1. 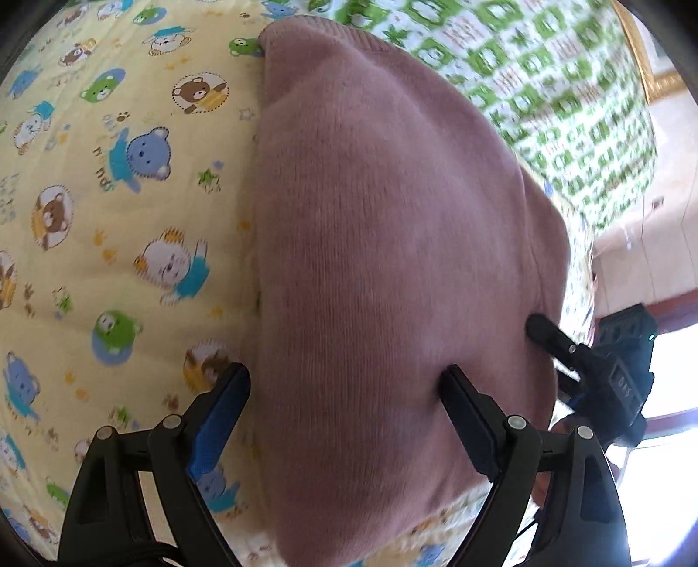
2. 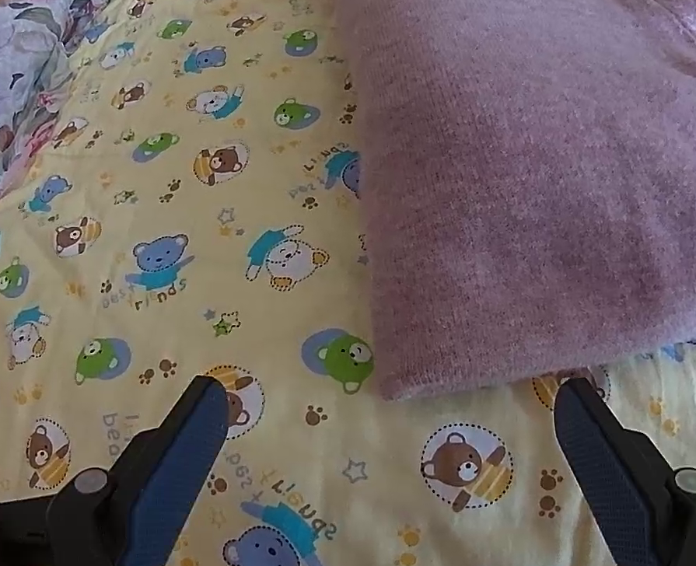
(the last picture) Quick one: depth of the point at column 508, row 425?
about 0.157 m

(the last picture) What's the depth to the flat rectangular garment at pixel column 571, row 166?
about 0.142 m

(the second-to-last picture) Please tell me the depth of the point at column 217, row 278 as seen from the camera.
about 0.111 m

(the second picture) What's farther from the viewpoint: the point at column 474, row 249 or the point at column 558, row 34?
the point at column 558, row 34

